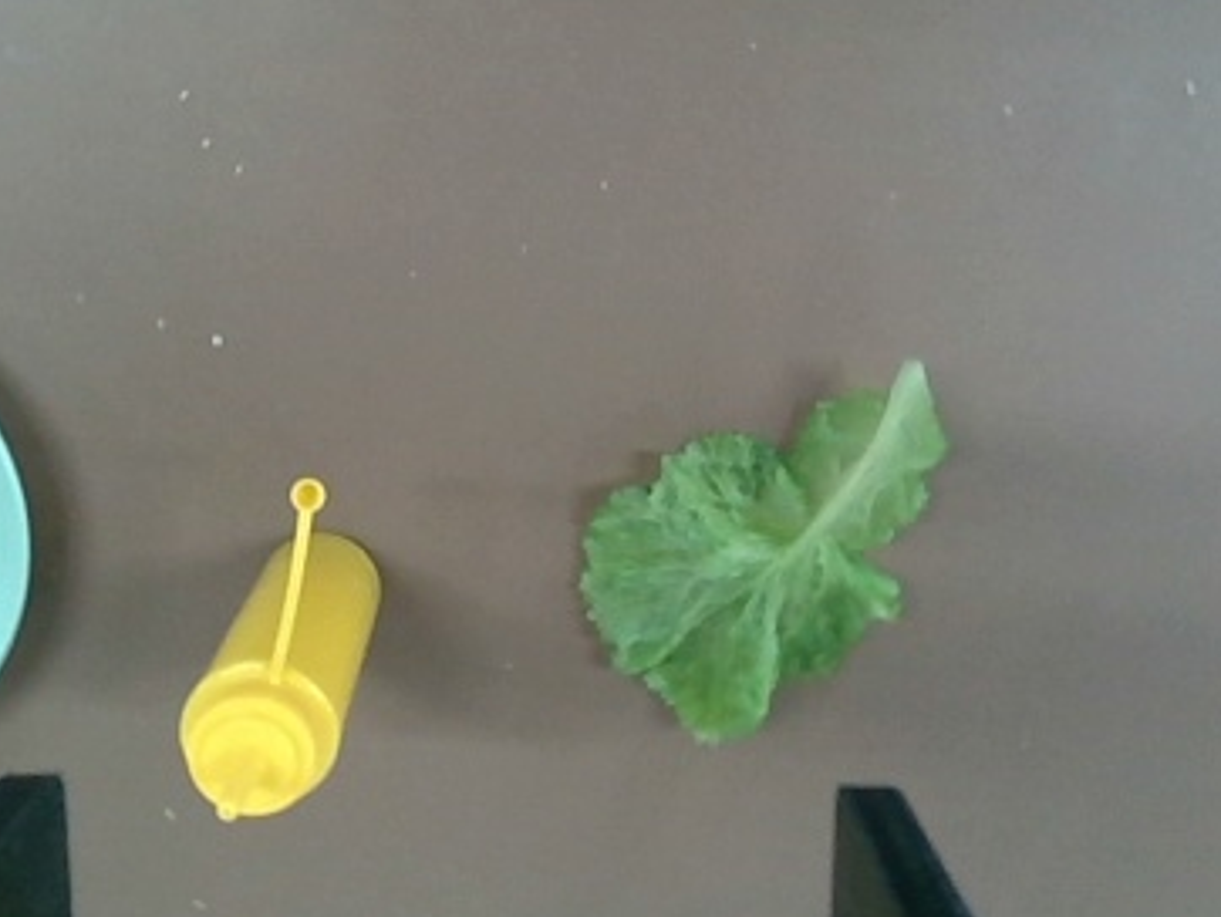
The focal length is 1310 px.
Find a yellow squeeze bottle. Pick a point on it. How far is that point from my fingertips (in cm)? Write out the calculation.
Where the fingertips would meet: at (462, 814), depth ≈ 16.4 cm
Yellow squeeze bottle: at (274, 696), depth ≈ 38.7 cm
Forward = object depth - fingertip depth = 38.7 - 16.4 = 22.3 cm
Right of the fingertips ≈ -7.0 cm
Down from the fingertips ≈ 4.6 cm
Straight-line distance = sqrt(forward^2 + right^2 + down^2) = sqrt(22.3^2 + (-7.0)^2 + 4.6^2) = 23.8 cm
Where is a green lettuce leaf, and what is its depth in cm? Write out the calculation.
Location: (730, 578)
Opposite edges: (615, 660), (939, 429)
Size in pixels = sqrt((939 - 615)^2 + (660 - 429)^2) = 398 px
Physical size ≈ 16.0 cm
Distance = focal length * physical size / size in pixels = 1310 * 16.0 / 398 = 52.7 cm
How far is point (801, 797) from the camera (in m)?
0.55
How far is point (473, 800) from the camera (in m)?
0.55
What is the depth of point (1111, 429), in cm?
53.1
